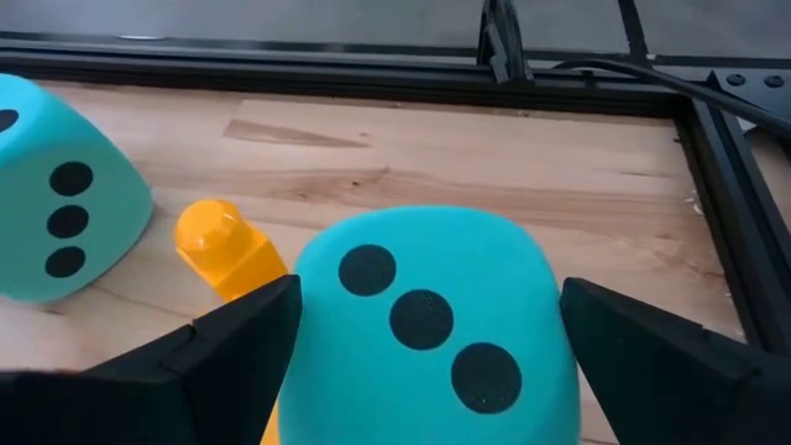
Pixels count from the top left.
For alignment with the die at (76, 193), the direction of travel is left.
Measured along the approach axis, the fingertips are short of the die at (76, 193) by 8.3 centimetres.
